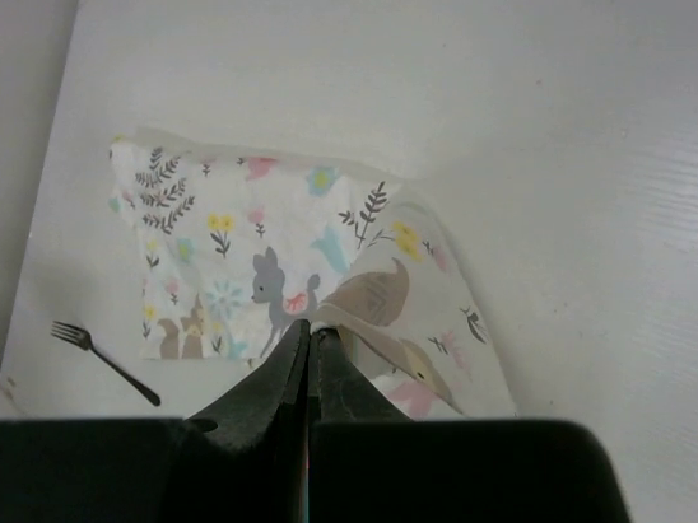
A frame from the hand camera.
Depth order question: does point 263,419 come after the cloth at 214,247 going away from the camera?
no

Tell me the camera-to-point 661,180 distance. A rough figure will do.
11 in

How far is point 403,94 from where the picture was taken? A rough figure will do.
14 in

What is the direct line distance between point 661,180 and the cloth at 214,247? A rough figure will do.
14 in

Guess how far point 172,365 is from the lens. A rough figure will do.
20 in

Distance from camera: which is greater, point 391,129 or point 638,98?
point 391,129

